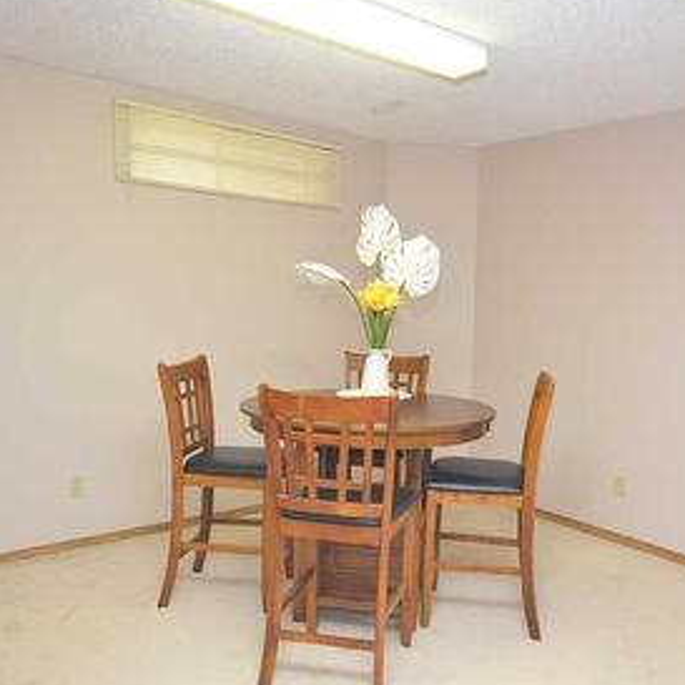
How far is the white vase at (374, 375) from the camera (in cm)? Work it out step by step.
Endpoints: (376, 349), (376, 396)
Physical size: about 19.0 cm
Size in pixels = 396 - 349 = 47 px
Focal length: about 710 px
Distance from the camera = focal length * physical size / size in pixels = 710 * 19.0 / 47 = 287.0 cm
